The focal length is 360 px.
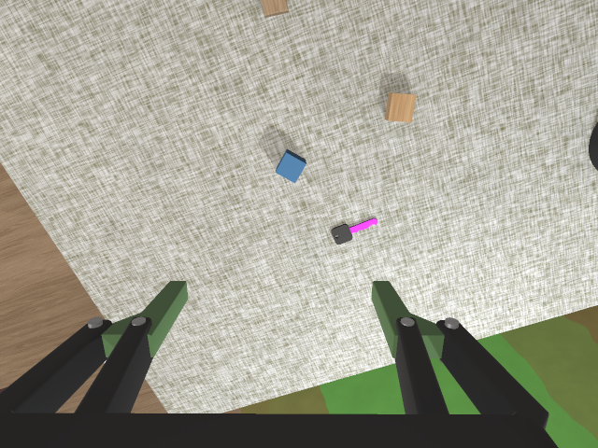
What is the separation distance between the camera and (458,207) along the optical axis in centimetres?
42.5

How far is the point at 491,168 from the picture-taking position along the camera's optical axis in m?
0.408

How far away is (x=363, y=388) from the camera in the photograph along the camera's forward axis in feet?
2.411

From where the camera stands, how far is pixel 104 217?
42.6cm

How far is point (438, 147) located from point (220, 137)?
9.40 inches

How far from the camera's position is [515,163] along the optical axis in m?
0.407

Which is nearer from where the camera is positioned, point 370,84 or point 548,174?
point 370,84

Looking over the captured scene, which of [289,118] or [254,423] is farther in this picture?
[289,118]

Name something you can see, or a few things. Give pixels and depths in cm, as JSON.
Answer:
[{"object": "cube", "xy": [291, 166], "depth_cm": 38.2}, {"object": "block", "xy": [400, 107], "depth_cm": 36.9}, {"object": "key", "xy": [348, 231], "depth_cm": 43.0}]

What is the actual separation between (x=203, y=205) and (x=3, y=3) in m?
0.266

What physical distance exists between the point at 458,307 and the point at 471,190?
158mm

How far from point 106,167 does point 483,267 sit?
1.513 ft

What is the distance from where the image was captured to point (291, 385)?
520 mm

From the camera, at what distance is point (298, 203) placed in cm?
42.2

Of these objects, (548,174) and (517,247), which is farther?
(517,247)

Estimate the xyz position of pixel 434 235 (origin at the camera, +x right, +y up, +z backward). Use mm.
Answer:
(162, -14, -437)

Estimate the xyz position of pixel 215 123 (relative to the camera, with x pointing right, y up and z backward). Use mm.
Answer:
(-89, 107, -389)

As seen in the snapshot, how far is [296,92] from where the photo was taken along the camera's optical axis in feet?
1.241
